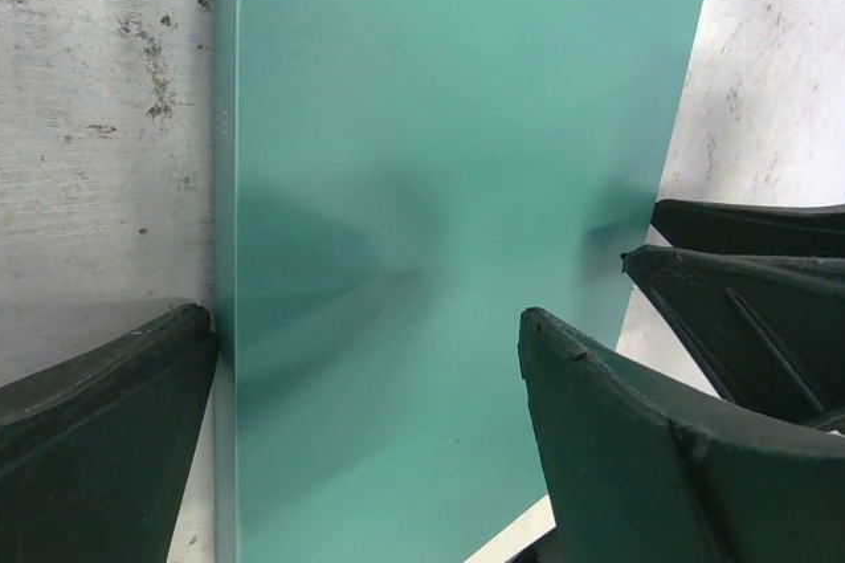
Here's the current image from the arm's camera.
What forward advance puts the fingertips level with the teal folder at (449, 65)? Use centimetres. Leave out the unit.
6.9
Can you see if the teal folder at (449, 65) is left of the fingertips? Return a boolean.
false
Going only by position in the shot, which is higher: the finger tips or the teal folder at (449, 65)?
the teal folder at (449, 65)
